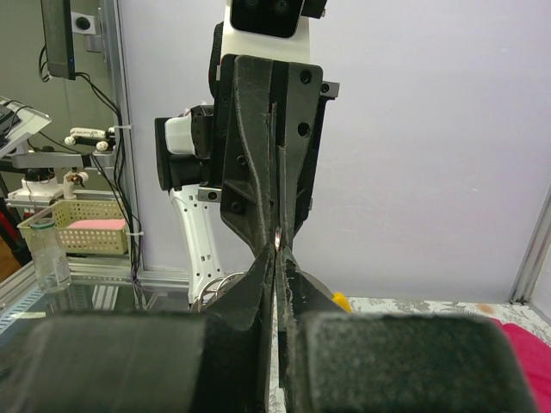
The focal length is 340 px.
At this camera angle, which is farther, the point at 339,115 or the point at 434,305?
the point at 434,305

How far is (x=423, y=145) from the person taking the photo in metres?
0.769

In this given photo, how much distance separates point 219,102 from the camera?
20.9 centimetres

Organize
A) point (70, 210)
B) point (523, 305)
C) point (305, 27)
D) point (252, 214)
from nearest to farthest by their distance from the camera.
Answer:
point (252, 214) → point (305, 27) → point (523, 305) → point (70, 210)

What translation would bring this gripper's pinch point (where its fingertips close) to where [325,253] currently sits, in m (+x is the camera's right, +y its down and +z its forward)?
(0.120, 0.092, 0.722)

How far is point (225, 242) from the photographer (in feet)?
2.830

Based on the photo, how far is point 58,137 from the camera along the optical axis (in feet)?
7.487

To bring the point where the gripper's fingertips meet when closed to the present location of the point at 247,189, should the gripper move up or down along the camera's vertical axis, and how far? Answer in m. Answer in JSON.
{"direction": "up", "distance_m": 0.031}

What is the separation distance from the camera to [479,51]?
0.696 meters

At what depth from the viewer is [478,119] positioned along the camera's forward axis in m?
0.746

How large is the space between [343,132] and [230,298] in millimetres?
721

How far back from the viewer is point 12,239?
4.820 feet

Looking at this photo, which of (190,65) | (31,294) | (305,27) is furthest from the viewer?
(31,294)

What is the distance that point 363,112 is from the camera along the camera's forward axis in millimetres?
744

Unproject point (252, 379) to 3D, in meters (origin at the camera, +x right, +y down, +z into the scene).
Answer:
(-0.004, 0.028, 0.056)

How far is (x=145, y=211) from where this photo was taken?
0.827 metres

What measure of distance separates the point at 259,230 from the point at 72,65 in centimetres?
56.8

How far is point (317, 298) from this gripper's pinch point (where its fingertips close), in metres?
0.063

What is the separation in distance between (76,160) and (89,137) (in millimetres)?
1154

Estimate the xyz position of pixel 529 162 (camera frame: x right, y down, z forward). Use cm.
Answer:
(58.8, -11.3, 78.0)

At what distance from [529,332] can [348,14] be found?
759 millimetres

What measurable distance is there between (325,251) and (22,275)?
0.760 metres

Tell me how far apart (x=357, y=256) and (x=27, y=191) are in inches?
47.22

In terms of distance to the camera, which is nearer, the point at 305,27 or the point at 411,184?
the point at 305,27

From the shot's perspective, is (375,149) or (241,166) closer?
(241,166)

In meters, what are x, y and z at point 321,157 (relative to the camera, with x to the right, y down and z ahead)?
(0.099, -0.124, 0.782)

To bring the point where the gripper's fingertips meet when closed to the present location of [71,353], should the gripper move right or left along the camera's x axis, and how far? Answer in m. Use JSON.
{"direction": "left", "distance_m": 0.019}
